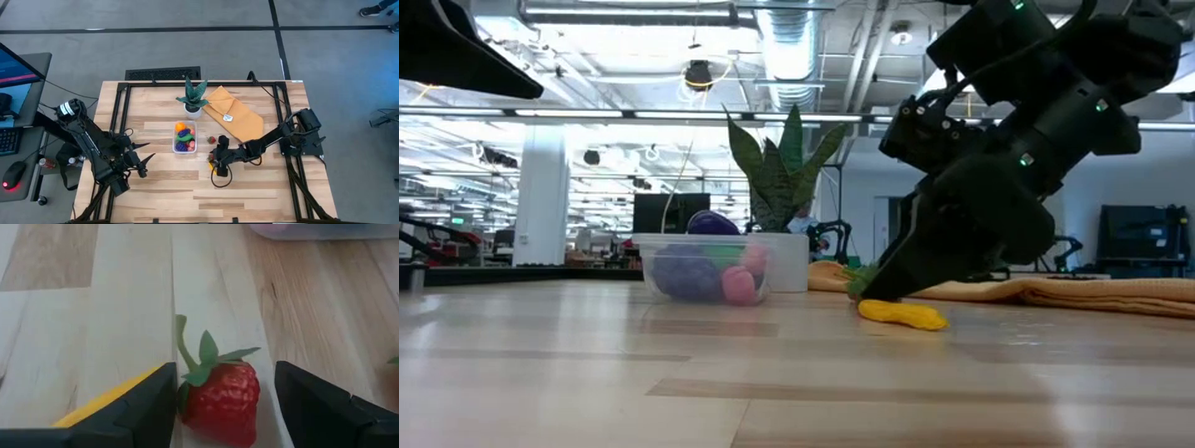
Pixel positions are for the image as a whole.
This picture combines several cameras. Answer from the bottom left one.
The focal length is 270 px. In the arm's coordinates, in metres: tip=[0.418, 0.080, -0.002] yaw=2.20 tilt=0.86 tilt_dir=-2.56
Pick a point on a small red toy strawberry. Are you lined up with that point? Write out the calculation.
Small red toy strawberry: at (219, 399)
Going straight down, the gripper lands at: (227, 371)
Offset right in the picture ≈ -0.005 m
Offset up in the picture ≈ -0.014 m
Picture right, in the arm's axes = (cos(yaw), sin(yaw)) = (cos(2.20), sin(2.20)) = (-0.589, 0.808)
Picture up, in the arm's axes = (-sin(yaw), cos(yaw)) = (-0.808, -0.589)
Move = offset right × picture right + offset up × picture up = -0.005 × (-0.589, 0.808) + (-0.014) × (-0.808, -0.589) = (0.014, 0.004) m
Target = tip + move = (0.418, 0.080) + (0.014, 0.004) = (0.432, 0.084) m
Distance to move = √(0.014² + 0.004²) = 0.015 m
Lined up (within 0.02 m)? 0.015 < 0.02, so yes
